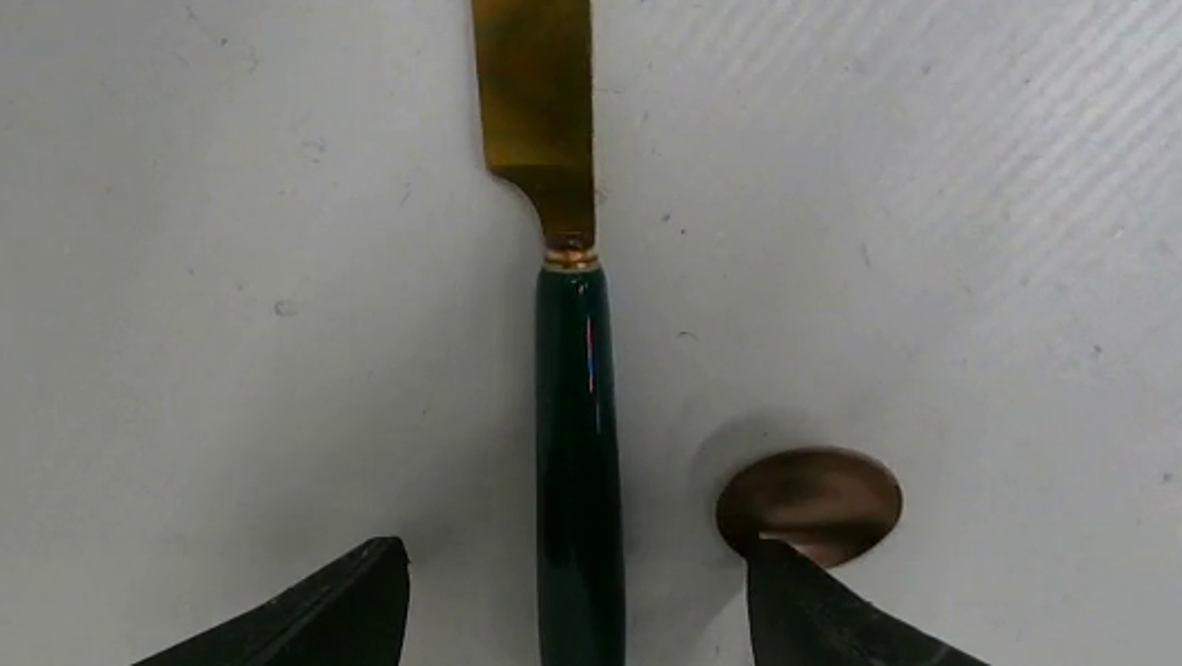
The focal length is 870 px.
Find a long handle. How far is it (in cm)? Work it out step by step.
Location: (577, 437)
Endpoints: (538, 493), (620, 490)
Size in pixels = √((620 - 538)² + (493 - 490)²) = 82 px
Real size ≈ 1.3 cm
Distance = focal length · real size / size in pixels = 870 · 1.3 / 82 = 13.8 cm
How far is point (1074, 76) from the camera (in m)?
0.119
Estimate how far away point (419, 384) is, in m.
0.139
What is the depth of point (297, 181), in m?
0.126
